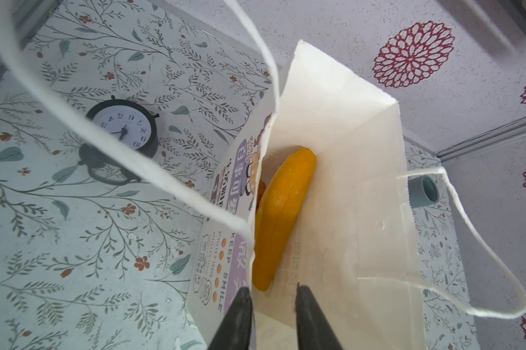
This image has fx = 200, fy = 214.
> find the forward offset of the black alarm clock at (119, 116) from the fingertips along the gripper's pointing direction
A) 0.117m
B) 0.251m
B
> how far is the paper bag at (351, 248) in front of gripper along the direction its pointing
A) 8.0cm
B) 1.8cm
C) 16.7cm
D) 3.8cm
A
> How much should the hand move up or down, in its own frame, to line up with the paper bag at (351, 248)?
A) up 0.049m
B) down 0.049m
B
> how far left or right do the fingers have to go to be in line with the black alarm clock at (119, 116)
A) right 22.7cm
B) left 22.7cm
B
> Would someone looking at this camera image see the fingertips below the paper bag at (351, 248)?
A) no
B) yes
B
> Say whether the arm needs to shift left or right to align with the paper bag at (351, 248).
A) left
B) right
B
